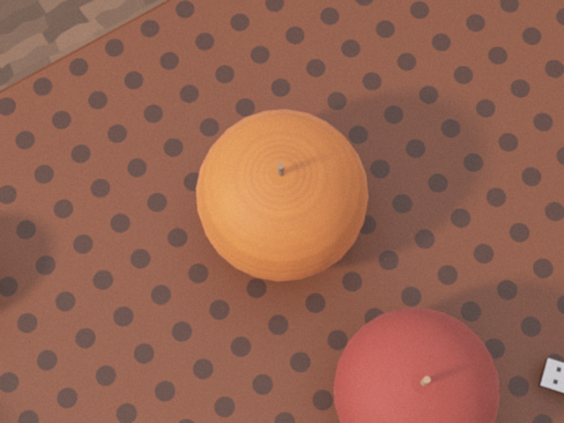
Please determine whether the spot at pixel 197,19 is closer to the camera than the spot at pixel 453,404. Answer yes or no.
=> no
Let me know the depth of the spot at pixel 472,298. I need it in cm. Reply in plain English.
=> In camera coordinates, the spot at pixel 472,298 has a depth of 48.5 centimetres.
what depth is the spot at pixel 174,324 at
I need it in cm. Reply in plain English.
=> From where the picture was taken, the spot at pixel 174,324 is about 48.4 centimetres away.
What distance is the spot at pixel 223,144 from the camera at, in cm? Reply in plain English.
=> From the lens, the spot at pixel 223,144 is about 44.8 centimetres away.
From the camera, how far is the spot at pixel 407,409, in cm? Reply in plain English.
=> The distance from the camera to the spot at pixel 407,409 is 41.6 centimetres.
